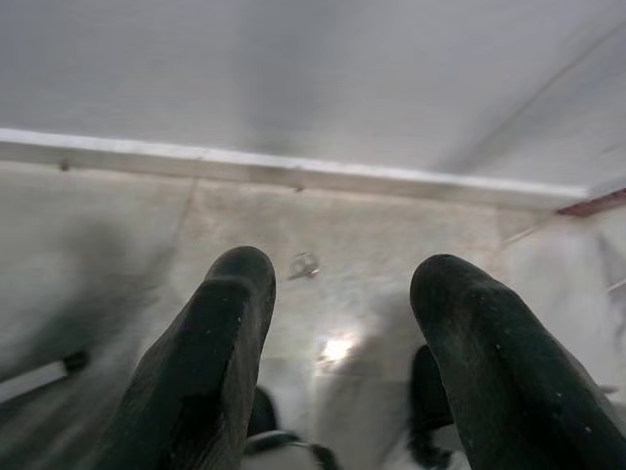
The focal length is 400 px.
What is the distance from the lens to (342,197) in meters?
0.696

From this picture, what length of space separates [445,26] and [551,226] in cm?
57.9

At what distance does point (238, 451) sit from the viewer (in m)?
0.070

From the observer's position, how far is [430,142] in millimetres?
537

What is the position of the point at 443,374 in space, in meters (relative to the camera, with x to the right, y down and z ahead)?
(0.029, 0.031, 0.089)

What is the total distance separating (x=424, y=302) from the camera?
9.8cm

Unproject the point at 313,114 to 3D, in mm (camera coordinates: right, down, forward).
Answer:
(-3, -148, 477)

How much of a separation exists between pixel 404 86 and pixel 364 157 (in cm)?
18.3

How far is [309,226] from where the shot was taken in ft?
2.225

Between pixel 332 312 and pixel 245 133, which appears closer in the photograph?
pixel 245 133

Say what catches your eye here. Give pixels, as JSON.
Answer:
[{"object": "small metal key ring", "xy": [304, 265]}]

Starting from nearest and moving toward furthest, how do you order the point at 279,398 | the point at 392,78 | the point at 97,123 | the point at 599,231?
1. the point at 392,78
2. the point at 97,123
3. the point at 279,398
4. the point at 599,231

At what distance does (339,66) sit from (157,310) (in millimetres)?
454

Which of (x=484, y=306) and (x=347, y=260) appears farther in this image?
(x=347, y=260)

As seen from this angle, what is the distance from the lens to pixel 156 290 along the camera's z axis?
0.621 meters

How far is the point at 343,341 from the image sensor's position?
2.151 ft

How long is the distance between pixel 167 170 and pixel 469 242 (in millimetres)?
539

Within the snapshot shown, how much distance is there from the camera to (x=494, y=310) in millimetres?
71
